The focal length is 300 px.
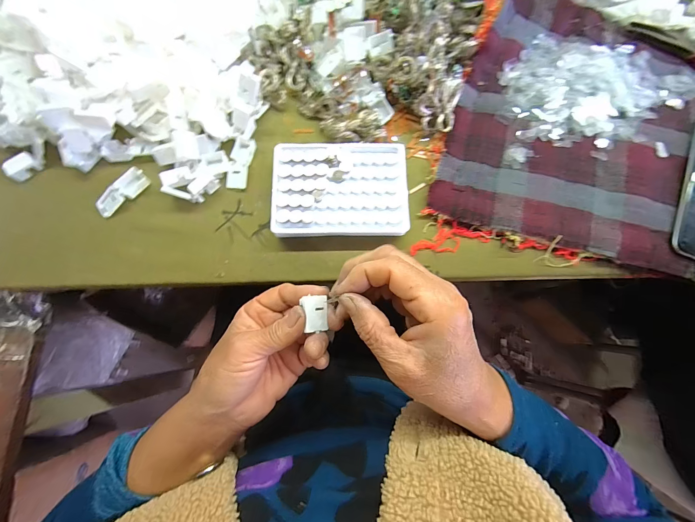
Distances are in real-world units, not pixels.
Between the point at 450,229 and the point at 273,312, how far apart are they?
191 mm

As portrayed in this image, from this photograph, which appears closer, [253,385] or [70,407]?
[253,385]

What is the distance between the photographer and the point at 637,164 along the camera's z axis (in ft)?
1.04

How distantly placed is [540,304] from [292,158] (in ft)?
3.09

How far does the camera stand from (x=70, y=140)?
0.30 m

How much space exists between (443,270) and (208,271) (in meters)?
0.23

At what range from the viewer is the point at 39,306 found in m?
0.33

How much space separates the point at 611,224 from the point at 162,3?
1.664 ft

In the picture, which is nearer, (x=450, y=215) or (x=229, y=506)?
(x=229, y=506)

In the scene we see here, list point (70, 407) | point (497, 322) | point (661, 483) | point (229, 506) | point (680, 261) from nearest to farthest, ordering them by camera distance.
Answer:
point (229, 506), point (680, 261), point (70, 407), point (661, 483), point (497, 322)

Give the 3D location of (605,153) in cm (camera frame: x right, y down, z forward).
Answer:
(26.9, -11.2, 31.8)

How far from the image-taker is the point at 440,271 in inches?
11.91

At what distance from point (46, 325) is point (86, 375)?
66.4 cm

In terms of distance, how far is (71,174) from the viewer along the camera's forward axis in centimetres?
31.7

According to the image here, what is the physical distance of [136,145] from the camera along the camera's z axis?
31.6 centimetres

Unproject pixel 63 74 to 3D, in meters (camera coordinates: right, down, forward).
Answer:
(-0.259, -0.170, 0.278)

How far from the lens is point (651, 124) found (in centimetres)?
32.8

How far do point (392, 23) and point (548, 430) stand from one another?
0.41 m

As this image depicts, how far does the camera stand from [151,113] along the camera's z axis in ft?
0.99

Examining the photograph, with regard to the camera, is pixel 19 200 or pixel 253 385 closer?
pixel 253 385

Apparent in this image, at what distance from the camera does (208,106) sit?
307 mm

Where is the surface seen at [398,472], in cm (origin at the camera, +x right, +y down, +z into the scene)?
(3.2, 13.4, 19.4)

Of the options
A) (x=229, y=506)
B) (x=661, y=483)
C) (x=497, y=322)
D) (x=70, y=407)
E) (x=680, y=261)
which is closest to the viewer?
(x=229, y=506)
